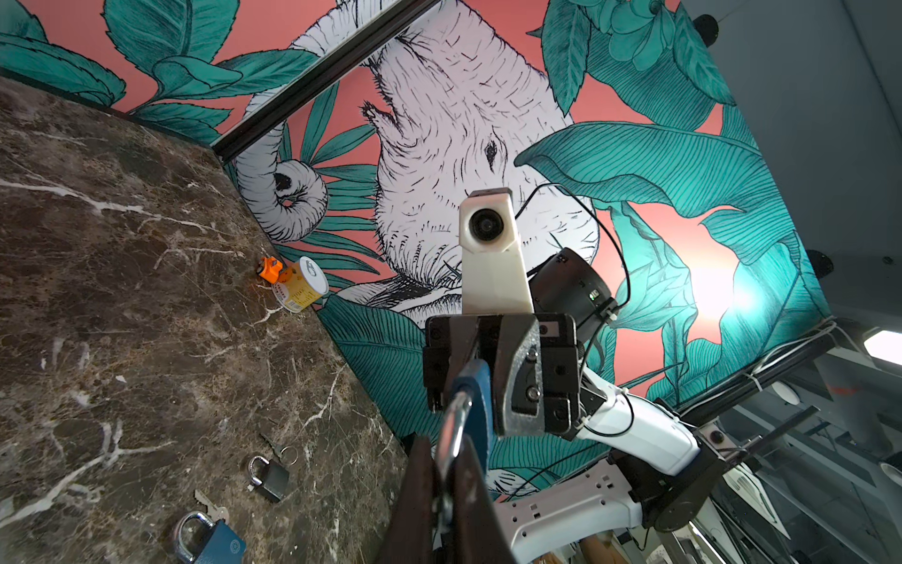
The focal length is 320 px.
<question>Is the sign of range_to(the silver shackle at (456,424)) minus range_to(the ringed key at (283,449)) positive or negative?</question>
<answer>negative</answer>
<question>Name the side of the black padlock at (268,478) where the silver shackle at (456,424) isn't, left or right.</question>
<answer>left</answer>
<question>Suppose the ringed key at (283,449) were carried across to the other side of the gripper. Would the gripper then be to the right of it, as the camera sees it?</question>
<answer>no</answer>
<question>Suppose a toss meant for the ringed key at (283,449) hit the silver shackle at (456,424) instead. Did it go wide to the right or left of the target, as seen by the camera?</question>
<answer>right</answer>
